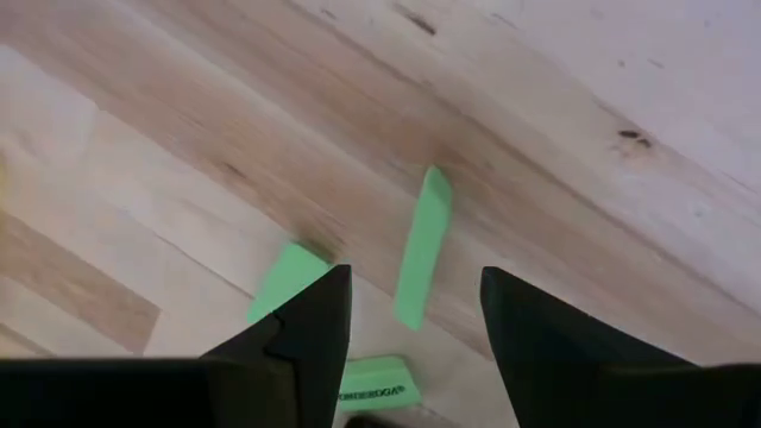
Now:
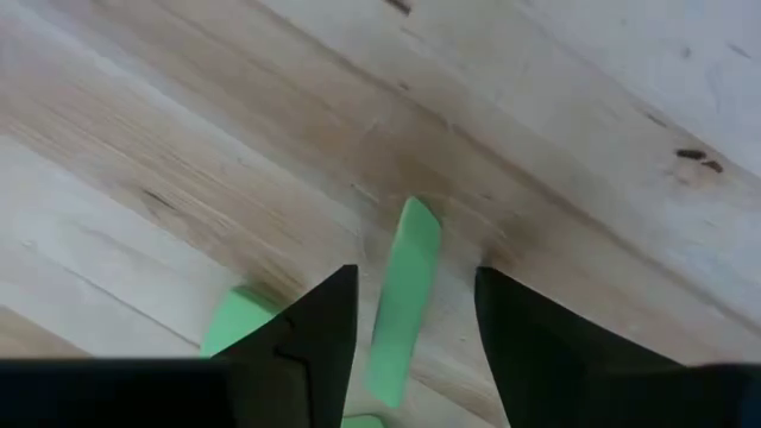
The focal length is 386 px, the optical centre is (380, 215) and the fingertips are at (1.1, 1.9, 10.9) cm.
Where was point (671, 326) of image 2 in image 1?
[626, 267]
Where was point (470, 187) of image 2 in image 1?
[475, 159]
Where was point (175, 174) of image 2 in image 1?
[251, 150]
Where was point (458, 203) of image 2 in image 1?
[466, 172]
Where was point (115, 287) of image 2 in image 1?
[190, 246]
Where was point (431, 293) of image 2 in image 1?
[445, 243]
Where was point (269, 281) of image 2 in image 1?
[317, 238]
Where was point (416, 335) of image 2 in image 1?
[432, 280]
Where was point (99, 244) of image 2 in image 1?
[182, 209]
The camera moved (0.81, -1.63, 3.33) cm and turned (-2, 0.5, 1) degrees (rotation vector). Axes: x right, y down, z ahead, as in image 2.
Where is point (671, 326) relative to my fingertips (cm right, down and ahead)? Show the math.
In image 1: (626, 267)
Lens distortion: small
Corrected for the turn = (626, 267) rotated by (2, -0.5, -1) degrees = (621, 249)
Parallax in y = 249 − 326 = -77 px
Pixels from centre = 249 − 215 = 34 px
Depth = (focal length × move down − pixels from centre × move ahead) / parallax = (386 × (-1.63) − 34 × 3.33) / (-77) = (-629.18 − 113.22) / (-77) = -742.4 / (-77) = 9.6 cm
Right of the camera = (x − centre x) × depth / focal length = (671 − 380) × 9.6 / 386 = 7.2 cm
Down from the camera = (y − centre y) × depth / focal length = (326 − 215) × 9.6 / 386 = 2.8 cm
Offset = (right, down, depth) − fingertips = (7.2, 2.8, 9.6) − (1.1, 1.9, 10.9) = (6.1, 0.9, -1.3) cm
Would closing now pinch that exact spot? no
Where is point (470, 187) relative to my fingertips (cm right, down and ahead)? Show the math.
In image 1: (475, 159)
Lens distortion: small
Corrected for the turn = (475, 159) rotated by (2, -0.5, -1) degrees = (471, 144)
Parallax in y = 144 − 187 = -43 px
Pixels from centre = 144 − 215 = -71 px
Depth = (focal length × move down − pixels from centre × move ahead) / parallax = (386 × (-1.63) − (-71) × 3.33) / (-43) = (-629.18 − (-236.43)) / (-43) = -392.75 / (-43) = 9.1 cm
Right of the camera = (x − centre x) × depth / focal length = (470 − 380) × 9.1 / 386 = 2.1 cm
Down from the camera = (y − centre y) × depth / focal length = (187 − 215) × 9.1 / 386 = -0.7 cm
Offset = (right, down, depth) − fingertips = (2.1, -0.7, 9.1) − (1.1, 1.9, 10.9) = (1.0, -2.6, -1.8) cm
Would closing now pinch that exact spot? no
